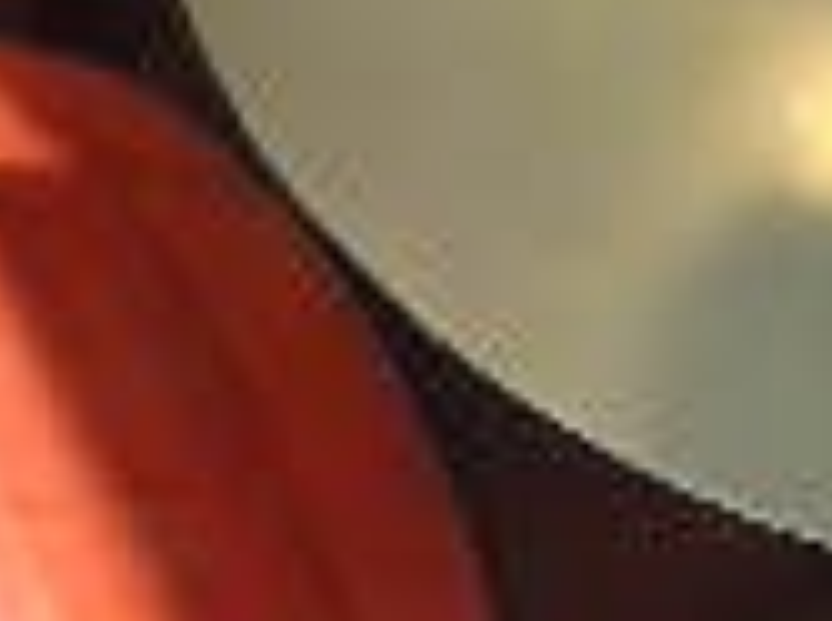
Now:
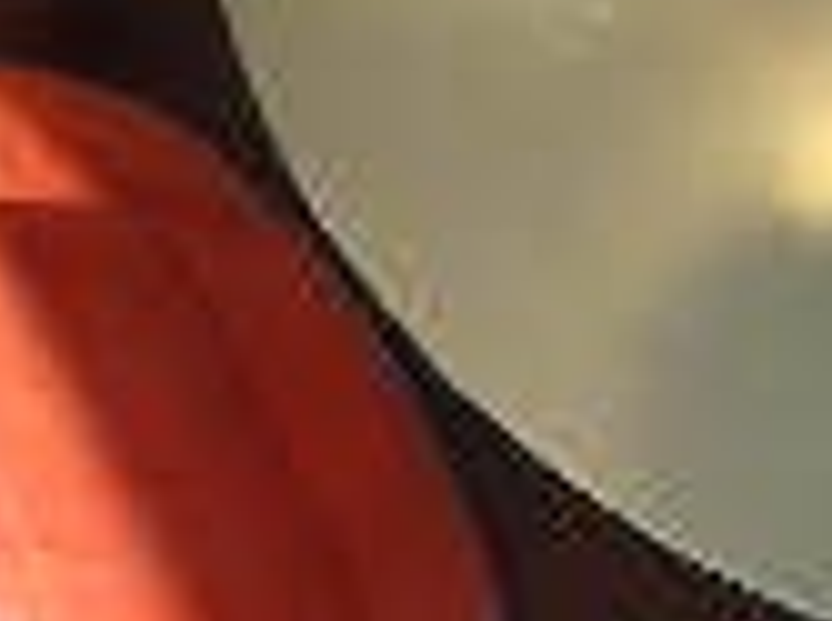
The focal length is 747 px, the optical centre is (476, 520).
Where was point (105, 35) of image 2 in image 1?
[83, 13]
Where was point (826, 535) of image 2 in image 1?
[780, 443]
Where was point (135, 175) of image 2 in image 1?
[107, 145]
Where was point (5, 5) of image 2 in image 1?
out of view
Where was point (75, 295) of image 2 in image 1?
[44, 262]
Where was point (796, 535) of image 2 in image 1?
[748, 444]
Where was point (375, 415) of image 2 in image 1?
[351, 379]
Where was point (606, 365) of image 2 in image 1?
[544, 273]
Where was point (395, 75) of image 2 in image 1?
out of view
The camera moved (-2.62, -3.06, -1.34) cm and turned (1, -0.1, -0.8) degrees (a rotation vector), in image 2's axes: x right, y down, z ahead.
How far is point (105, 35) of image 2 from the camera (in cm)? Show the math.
In image 1: (83, 13)
Lens distortion: too large to triangulate
Depth ≈ 130.2 cm
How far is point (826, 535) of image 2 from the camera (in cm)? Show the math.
In image 1: (780, 443)
Lens distortion: too large to triangulate
Depth ≈ 30.2 cm
